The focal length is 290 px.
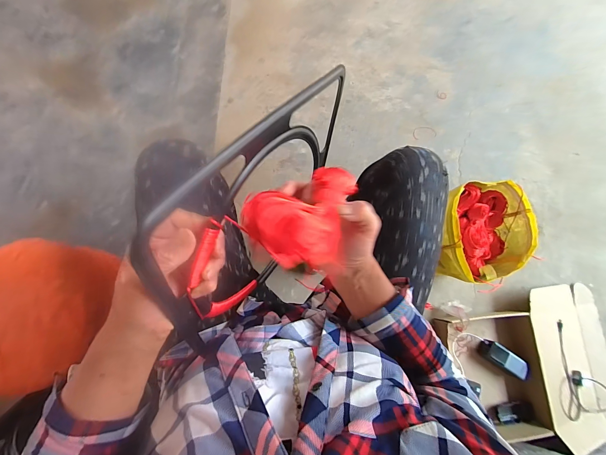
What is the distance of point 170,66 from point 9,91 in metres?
0.48

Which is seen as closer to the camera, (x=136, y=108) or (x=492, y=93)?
(x=136, y=108)

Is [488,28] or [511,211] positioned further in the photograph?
[488,28]

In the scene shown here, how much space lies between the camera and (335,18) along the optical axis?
1024mm

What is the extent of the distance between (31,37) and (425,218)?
1305 millimetres

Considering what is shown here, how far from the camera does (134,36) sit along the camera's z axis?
0.97m

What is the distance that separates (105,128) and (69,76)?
0.20 m

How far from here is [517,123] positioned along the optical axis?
974mm

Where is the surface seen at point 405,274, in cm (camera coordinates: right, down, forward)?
(16.0, 7.4, 44.8)

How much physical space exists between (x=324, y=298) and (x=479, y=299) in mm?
646

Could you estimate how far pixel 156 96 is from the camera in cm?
96.9

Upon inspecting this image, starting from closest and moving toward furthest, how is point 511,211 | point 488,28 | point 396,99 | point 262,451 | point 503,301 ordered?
point 262,451
point 511,211
point 503,301
point 396,99
point 488,28

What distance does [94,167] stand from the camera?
91.1cm

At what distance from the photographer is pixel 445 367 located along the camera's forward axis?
37.6cm

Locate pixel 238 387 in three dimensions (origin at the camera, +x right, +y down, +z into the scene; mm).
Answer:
(-69, 169, 304)

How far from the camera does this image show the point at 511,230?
750mm

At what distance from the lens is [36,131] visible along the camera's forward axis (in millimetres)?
876

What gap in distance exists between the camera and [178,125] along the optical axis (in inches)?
37.79

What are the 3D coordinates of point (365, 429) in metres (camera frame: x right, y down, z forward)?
(0.057, 0.184, 0.263)

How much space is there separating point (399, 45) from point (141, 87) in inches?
36.50

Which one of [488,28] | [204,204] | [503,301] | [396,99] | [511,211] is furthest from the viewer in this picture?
[488,28]

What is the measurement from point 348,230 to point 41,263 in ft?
2.11

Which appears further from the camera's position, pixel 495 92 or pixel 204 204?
pixel 495 92
